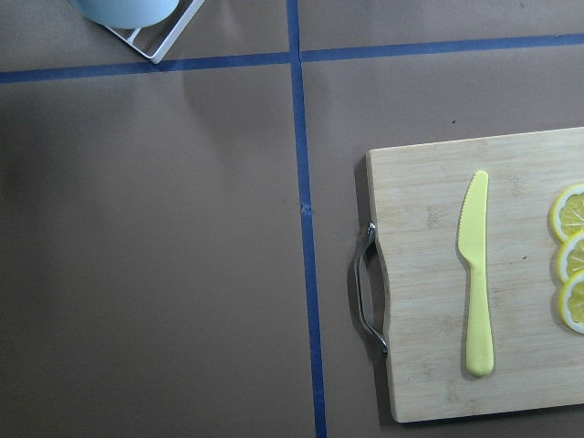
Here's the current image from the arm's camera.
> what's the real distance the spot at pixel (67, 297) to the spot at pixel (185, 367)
12.2 centimetres
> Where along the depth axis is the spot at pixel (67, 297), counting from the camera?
37.6 centimetres
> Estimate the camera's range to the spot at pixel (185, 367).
37.7 centimetres
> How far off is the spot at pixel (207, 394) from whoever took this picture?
37.7 centimetres
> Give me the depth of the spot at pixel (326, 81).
37.8 centimetres
